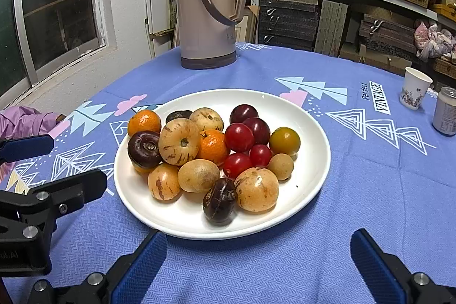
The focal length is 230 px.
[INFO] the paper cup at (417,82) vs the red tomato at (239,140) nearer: the red tomato
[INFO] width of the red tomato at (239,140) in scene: 3.2 centimeters
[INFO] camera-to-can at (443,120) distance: 33.9 centimeters
